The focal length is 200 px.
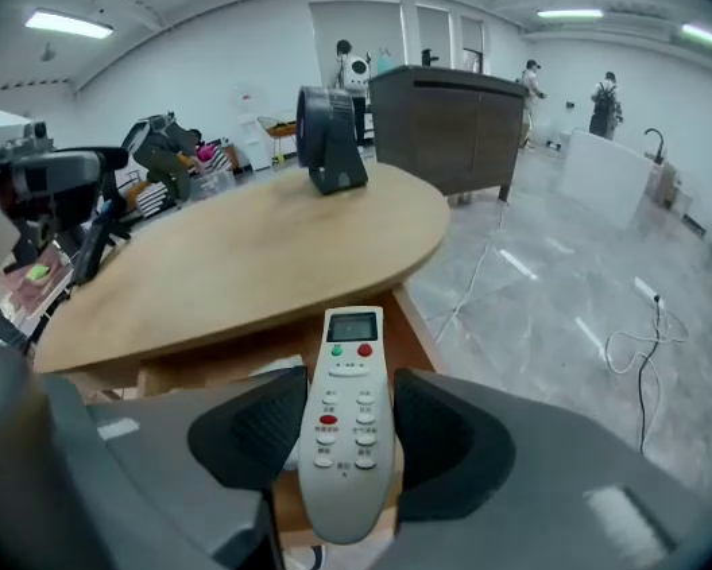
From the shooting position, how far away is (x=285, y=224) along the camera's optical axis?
27.7 centimetres

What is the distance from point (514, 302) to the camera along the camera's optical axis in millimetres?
645

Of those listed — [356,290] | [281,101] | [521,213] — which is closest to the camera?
[356,290]

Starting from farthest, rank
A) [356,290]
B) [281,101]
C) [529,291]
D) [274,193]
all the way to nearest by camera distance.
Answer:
[281,101], [529,291], [274,193], [356,290]

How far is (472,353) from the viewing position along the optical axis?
1.837 feet

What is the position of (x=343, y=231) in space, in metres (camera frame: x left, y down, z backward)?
(0.016, -0.066, -0.243)

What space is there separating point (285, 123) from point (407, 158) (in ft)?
6.042

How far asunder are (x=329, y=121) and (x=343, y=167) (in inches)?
2.96

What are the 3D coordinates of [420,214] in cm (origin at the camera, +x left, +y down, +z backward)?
(-8.4, -9.1, -25.0)

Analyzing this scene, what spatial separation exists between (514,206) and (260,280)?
60.43 inches

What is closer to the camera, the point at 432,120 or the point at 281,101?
the point at 432,120

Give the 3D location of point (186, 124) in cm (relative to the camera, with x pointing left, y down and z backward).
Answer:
(250.8, -231.5, -192.3)

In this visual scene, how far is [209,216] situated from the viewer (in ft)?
1.192

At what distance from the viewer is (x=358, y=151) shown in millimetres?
287

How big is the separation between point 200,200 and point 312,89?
2.574 m

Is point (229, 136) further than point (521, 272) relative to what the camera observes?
Yes

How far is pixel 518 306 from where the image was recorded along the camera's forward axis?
2.071 ft

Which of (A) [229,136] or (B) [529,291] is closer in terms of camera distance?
(B) [529,291]

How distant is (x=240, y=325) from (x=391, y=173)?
1.255 feet

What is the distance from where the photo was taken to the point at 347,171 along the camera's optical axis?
30.7 centimetres

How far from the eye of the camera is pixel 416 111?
0.641 m

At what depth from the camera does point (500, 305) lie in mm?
650

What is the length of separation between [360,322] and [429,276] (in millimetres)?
729
